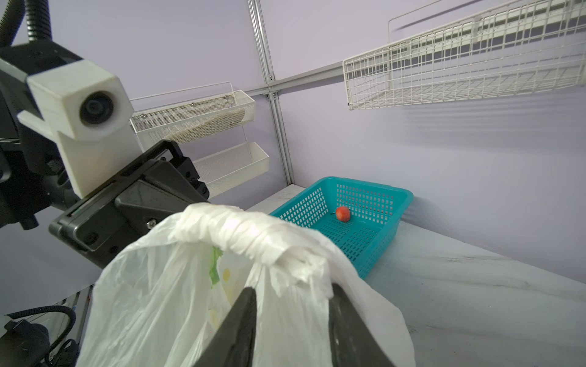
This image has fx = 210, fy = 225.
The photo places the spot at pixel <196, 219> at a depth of ten centimetres.
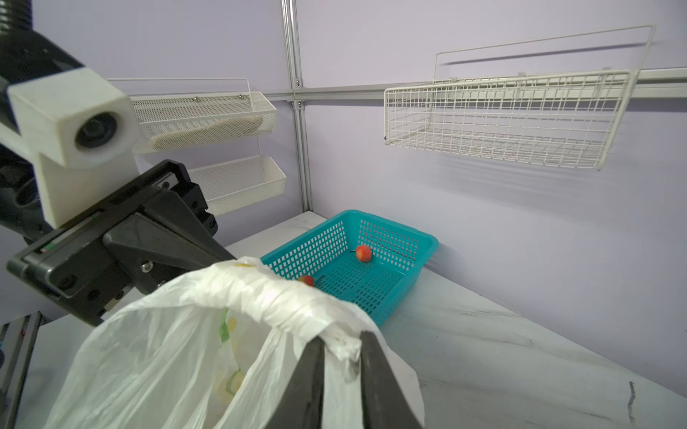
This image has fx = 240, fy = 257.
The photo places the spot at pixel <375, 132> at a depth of sixty-three centimetres.
